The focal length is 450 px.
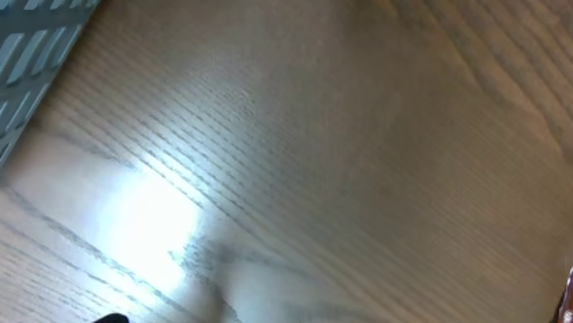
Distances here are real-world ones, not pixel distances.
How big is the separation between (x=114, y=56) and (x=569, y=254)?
1.194ft

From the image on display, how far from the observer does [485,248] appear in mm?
332

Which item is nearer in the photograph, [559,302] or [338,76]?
[338,76]

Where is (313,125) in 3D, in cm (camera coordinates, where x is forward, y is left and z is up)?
(30.7, -1.9, 2.4)

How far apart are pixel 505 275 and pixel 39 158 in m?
0.348

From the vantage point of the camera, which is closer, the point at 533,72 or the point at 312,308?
the point at 533,72

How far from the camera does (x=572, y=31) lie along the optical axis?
0.291 metres

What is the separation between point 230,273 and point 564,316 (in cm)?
27.6

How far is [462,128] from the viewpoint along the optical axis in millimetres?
308

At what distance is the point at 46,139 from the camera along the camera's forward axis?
0.310 m

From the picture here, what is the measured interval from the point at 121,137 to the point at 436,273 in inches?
9.76

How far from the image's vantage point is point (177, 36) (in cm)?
29.3

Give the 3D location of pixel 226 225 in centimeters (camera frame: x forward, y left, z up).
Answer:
(32.6, 4.2, -4.5)

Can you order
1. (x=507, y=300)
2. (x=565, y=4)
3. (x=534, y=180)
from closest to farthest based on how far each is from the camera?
1. (x=565, y=4)
2. (x=534, y=180)
3. (x=507, y=300)

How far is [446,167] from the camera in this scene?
12.41 inches

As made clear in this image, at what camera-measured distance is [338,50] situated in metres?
0.295

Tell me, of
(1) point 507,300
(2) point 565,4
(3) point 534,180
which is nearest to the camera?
(2) point 565,4

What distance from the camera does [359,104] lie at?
304 mm

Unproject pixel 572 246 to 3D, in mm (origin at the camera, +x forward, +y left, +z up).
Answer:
(332, -230, -68)

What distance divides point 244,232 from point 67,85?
0.146 metres

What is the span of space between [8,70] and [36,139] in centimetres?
10.4

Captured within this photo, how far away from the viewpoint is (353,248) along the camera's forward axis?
0.331 meters

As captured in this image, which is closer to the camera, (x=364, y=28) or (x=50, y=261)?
(x=364, y=28)
